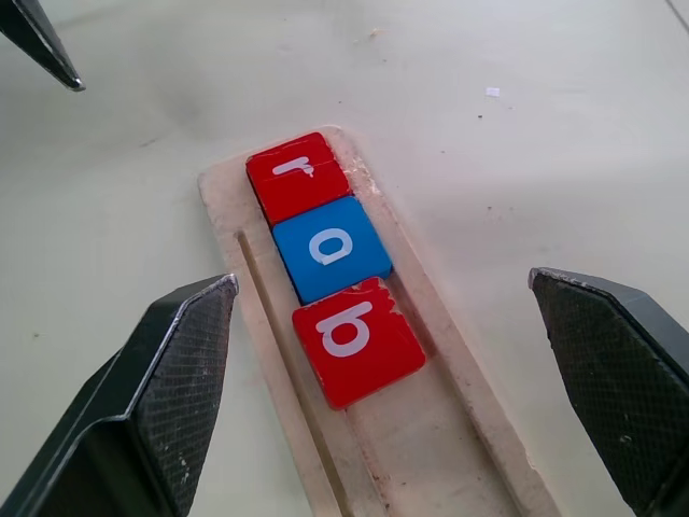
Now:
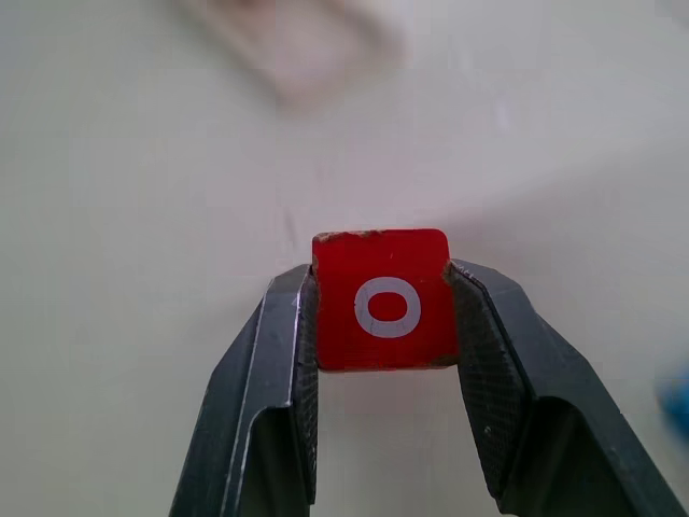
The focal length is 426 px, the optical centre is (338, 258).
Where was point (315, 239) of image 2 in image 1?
moved
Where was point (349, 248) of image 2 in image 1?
moved
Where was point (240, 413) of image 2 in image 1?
on the gripper
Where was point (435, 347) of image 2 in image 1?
moved
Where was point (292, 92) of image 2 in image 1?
out of view
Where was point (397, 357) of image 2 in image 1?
moved
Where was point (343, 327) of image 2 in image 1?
moved
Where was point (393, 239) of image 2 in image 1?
moved
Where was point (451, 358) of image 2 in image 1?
on the gripper
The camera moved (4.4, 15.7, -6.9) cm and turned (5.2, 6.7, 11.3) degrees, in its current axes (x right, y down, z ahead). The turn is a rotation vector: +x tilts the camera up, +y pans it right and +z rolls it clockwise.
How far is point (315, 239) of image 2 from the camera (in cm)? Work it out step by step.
Match in image 1: it moved, so can't triangulate
Depth ~ 10.2 cm
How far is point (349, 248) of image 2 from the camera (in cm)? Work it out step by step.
Match in image 1: it moved, so can't triangulate
Depth ~ 10.1 cm
